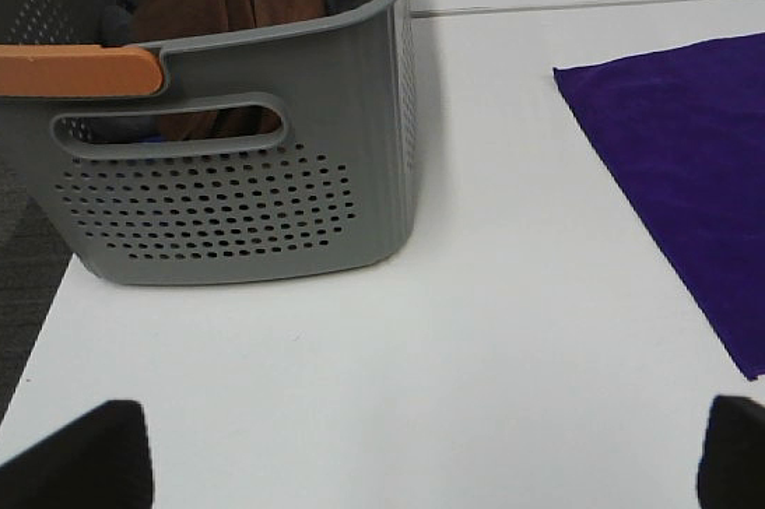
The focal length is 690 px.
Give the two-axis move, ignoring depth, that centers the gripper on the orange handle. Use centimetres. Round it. Left 16 cm, then up 4 cm
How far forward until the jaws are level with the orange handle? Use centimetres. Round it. 22 cm
